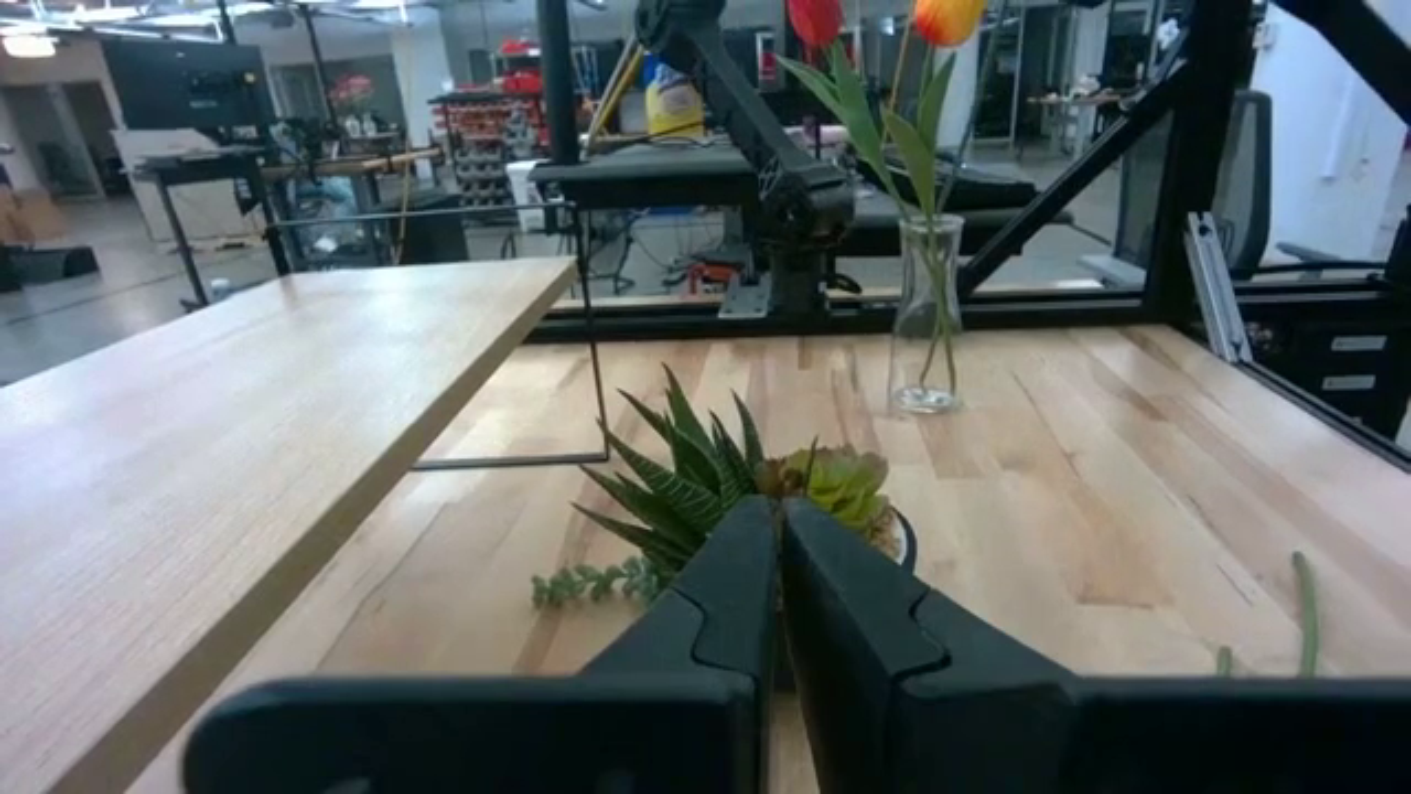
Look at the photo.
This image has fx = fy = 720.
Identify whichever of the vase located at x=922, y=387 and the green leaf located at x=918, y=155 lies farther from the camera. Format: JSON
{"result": "vase"}
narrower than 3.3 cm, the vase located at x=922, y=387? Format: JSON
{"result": false}
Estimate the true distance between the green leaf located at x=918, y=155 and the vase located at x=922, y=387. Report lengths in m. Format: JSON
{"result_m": 0.183}
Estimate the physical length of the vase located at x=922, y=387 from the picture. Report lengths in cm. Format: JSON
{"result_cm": 14.8}
